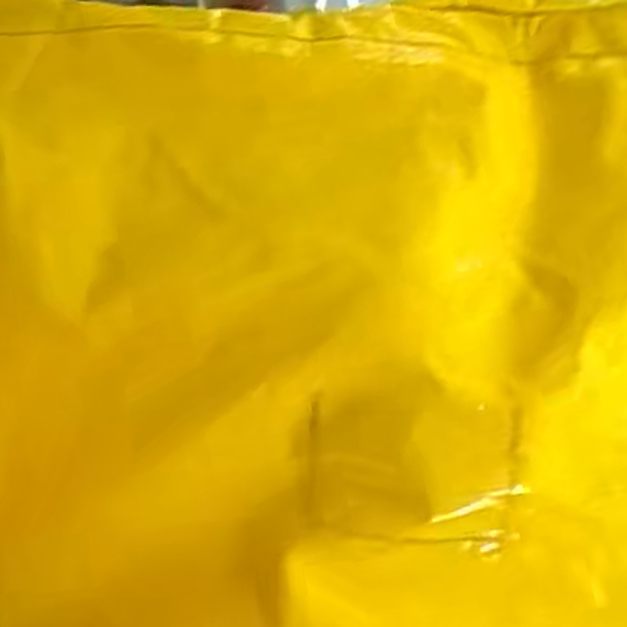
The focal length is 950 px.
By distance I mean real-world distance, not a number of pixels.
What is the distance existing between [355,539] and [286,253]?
0.414ft

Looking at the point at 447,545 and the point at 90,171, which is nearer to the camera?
the point at 447,545

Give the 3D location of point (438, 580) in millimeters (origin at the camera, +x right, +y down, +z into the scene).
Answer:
(50, 109, 416)

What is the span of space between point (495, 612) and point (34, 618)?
0.684 ft

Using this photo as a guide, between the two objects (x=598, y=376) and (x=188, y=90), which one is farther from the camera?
(x=188, y=90)

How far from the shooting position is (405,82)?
47.4 centimetres

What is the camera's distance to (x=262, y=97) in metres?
0.469

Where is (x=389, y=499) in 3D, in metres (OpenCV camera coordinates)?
(0.031, 0.077, 0.417)

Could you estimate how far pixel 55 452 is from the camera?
0.454 meters

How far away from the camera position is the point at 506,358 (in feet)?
1.366

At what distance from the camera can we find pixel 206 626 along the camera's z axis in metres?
0.429

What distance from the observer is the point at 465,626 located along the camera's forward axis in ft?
1.358

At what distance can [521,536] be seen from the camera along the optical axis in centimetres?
41.9

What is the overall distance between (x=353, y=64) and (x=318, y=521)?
221 mm

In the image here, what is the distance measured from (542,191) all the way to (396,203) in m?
0.070

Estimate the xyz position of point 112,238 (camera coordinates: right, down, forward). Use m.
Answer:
(-0.098, -0.036, 0.454)

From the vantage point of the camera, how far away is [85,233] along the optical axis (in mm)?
456

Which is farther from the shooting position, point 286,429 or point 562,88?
point 562,88

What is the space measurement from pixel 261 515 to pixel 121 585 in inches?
2.98

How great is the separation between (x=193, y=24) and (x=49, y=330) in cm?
17.2

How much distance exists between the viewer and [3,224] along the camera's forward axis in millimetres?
462
